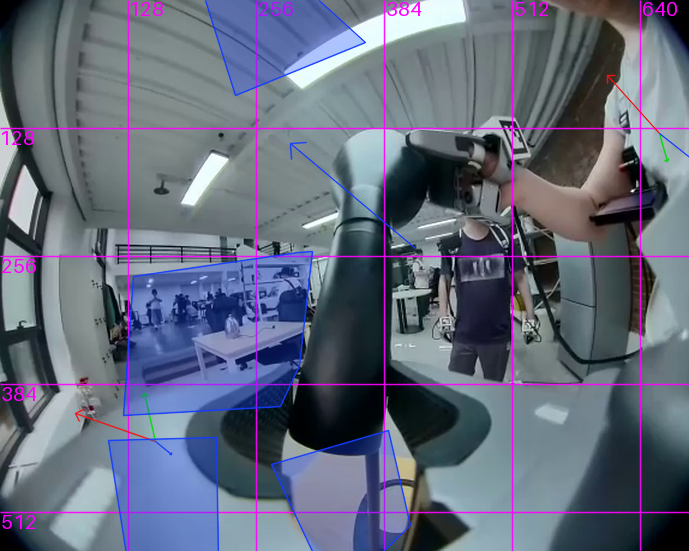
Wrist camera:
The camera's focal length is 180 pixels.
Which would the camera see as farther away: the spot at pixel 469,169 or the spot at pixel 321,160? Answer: spot at pixel 321,160
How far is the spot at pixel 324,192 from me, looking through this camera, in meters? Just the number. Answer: 3.26
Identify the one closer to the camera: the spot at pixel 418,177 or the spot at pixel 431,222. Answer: spot at pixel 418,177
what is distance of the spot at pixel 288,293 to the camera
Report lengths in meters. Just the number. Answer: 2.24
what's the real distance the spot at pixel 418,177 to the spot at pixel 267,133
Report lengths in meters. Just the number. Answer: 1.93
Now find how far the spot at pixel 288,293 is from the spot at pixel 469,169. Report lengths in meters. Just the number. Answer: 2.26
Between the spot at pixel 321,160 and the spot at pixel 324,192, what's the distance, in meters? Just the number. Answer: 1.00
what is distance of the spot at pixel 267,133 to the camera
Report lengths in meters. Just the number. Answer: 1.41
